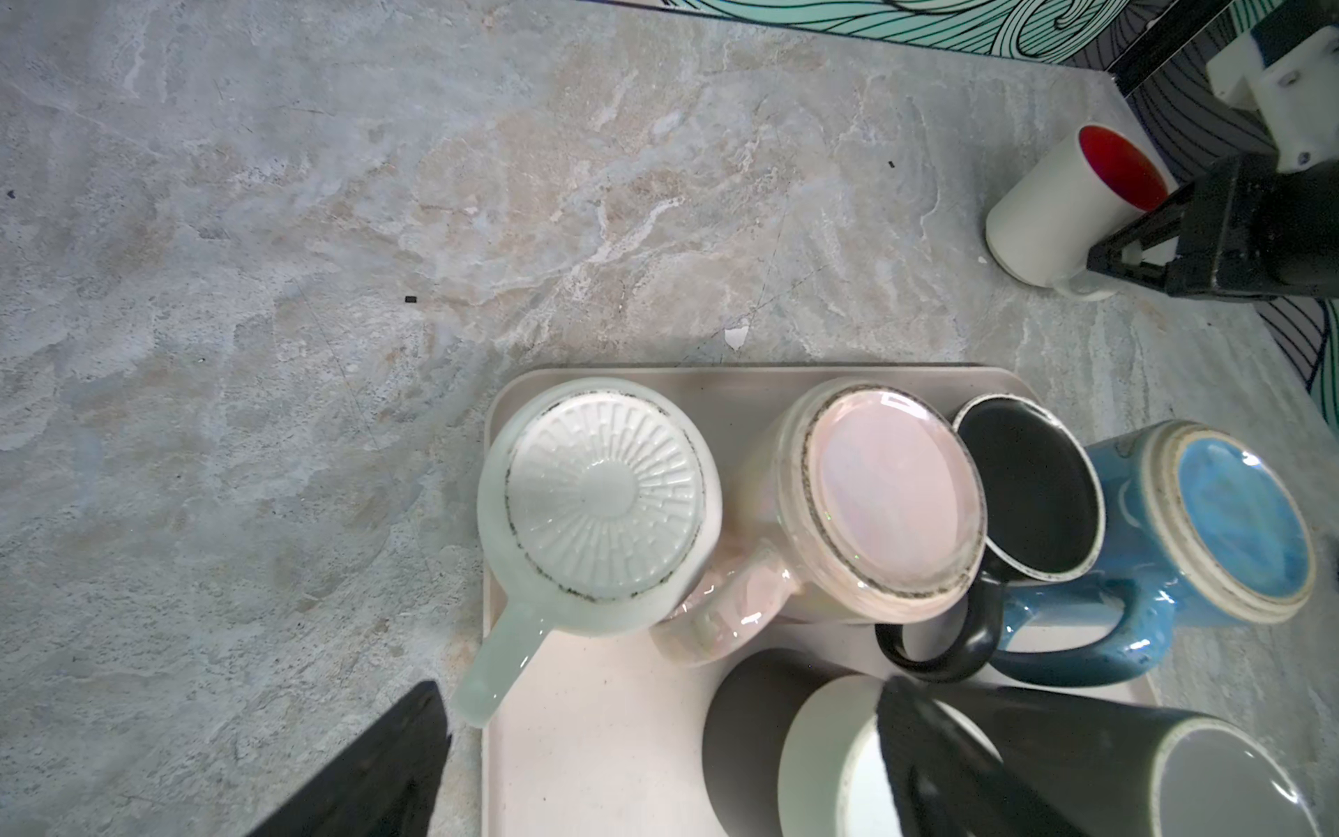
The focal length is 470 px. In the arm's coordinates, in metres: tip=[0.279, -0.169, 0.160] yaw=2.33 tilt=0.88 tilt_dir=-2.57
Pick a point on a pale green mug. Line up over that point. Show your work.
Pale green mug: pixel (600, 500)
Where the gripper would land: (596, 659)
Offset right in the image: about -0.008 m
Offset up in the image: about 0.054 m
Image right, in the arm's axes = (cos(yaw), sin(yaw)) = (cos(2.33), sin(2.33)) = (-0.688, 0.725)
Image up, in the arm's axes = (-sin(yaw), cos(yaw)) = (-0.725, -0.688)
Move = offset right * image right + offset up * image up = -0.008 * (-0.688, 0.725) + 0.054 * (-0.725, -0.688) = (-0.034, -0.043) m
Target = tip + move = (0.279, -0.169) + (-0.034, -0.043) = (0.245, -0.212) m
Distance to move = sqrt((-0.034)^2 + (-0.043)^2) = 0.055 m
Already lined up (within 0.02 m)? 0.055 >= 0.02, so no
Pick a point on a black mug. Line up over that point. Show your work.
Black mug: pixel (1029, 485)
Where the gripper would land: (596, 659)
Offset right in the image: about 0.183 m
Offset up in the image: about 0.068 m
Image right, in the arm's axes = (cos(yaw), sin(yaw)) = (cos(2.33), sin(2.33)) = (-0.688, 0.725)
Image up, in the arm's axes = (-sin(yaw), cos(yaw)) = (-0.725, -0.688)
Move = offset right * image right + offset up * image up = 0.183 * (-0.688, 0.725) + 0.068 * (-0.725, -0.688) = (-0.175, 0.086) m
Target = tip + move = (0.279, -0.169) + (-0.175, 0.086) = (0.104, -0.083) m
Distance to move = sqrt((-0.175)^2 + 0.086^2) = 0.195 m
Already lined up (within 0.02 m)? 0.195 >= 0.02, so no
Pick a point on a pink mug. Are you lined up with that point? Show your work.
Pink mug: pixel (892, 493)
Where the gripper would land: (596, 659)
Offset right in the image: about 0.096 m
Offset up in the image: about 0.055 m
Image right, in the arm's axes = (cos(yaw), sin(yaw)) = (cos(2.33), sin(2.33)) = (-0.688, 0.725)
Image up, in the arm's axes = (-sin(yaw), cos(yaw)) = (-0.725, -0.688)
Move = offset right * image right + offset up * image up = 0.096 * (-0.688, 0.725) + 0.055 * (-0.725, -0.688) = (-0.106, 0.032) m
Target = tip + move = (0.279, -0.169) + (-0.106, 0.032) = (0.173, -0.137) m
Distance to move = sqrt((-0.106)^2 + 0.032^2) = 0.111 m
Lined up (within 0.02 m)? 0.111 >= 0.02, so no
